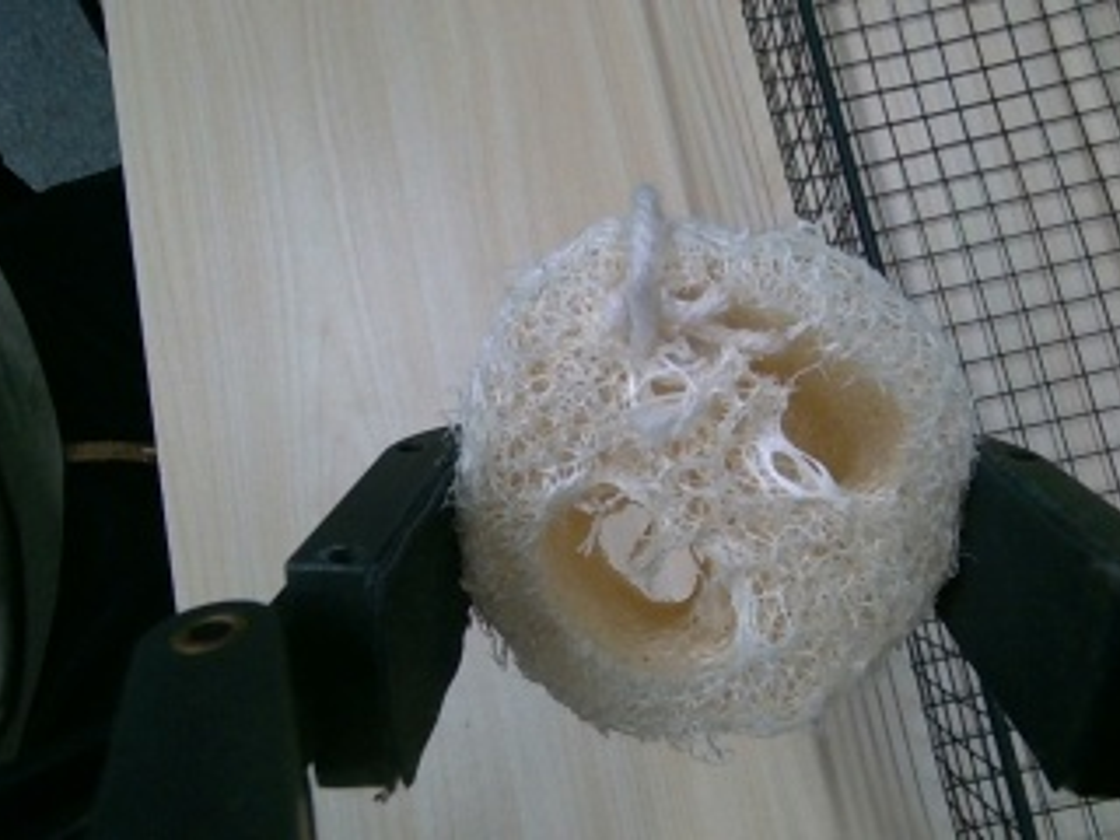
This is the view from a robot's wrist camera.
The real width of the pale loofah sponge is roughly 55 mm.
